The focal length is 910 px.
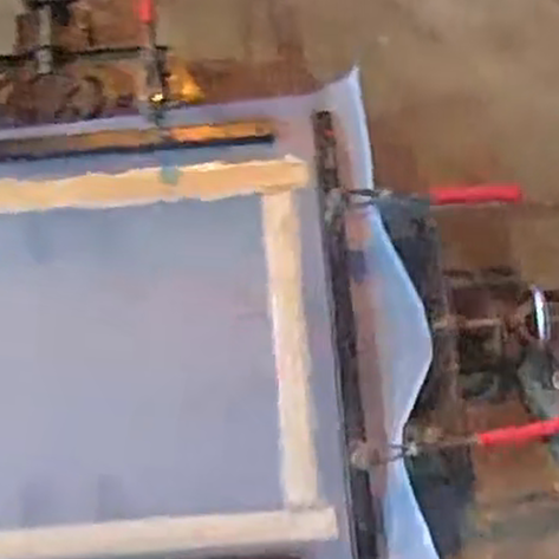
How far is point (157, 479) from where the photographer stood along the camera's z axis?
1.18 metres

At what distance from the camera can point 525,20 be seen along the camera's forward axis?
1.37 meters

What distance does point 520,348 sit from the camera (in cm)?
122.0

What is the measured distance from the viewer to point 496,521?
3.930 ft

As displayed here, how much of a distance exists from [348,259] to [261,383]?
0.21 metres

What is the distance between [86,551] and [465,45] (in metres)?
0.90

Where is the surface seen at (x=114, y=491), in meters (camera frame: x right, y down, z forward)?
(-0.214, 0.273, 1.166)

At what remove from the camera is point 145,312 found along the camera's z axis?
1251 millimetres

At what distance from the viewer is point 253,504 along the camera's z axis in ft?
3.90

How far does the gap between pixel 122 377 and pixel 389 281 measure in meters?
0.38

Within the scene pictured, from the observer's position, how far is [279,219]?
1254 millimetres

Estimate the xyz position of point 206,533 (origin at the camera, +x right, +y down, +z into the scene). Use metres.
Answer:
(-0.091, 0.314, 1.121)

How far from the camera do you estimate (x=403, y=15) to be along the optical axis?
1.35m

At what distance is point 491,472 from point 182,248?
1.718ft

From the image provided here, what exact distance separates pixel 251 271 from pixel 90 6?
45.8 cm

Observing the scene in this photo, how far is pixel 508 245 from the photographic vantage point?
1344mm

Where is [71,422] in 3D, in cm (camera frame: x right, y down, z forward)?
(-27.5, 18.8, 119.1)

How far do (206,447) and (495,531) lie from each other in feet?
1.30
